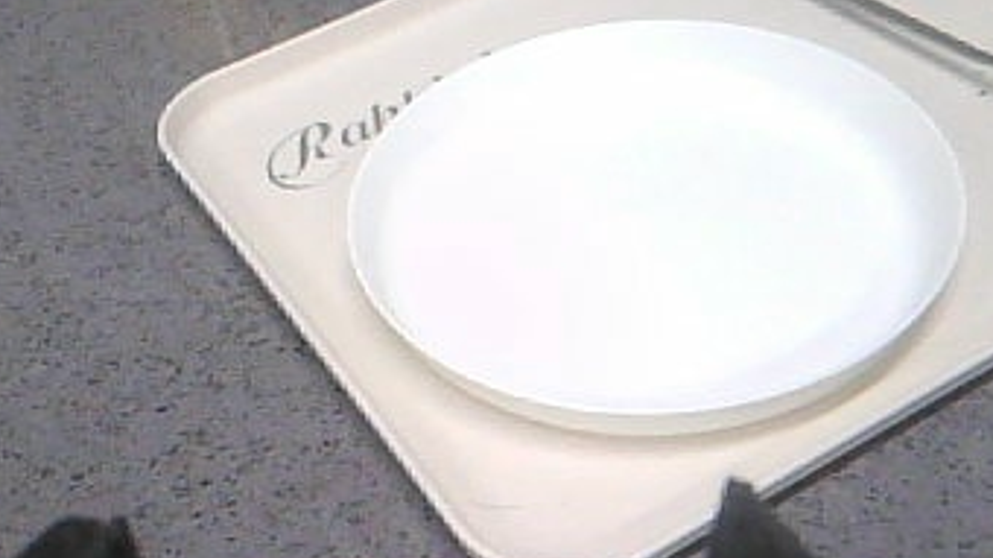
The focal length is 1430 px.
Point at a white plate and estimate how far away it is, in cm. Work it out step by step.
Location: (638, 229)
Opposite edges: (349, 227), (962, 227)
Span in pixels = 962 - 349 = 613 px
True span ≈ 18.1 cm
Distance from the camera = focal length × true span / span in pixels = 1430 × 18.1 / 613 = 42.2 cm
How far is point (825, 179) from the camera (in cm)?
45.0
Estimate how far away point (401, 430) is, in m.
0.397
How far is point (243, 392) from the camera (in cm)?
42.1
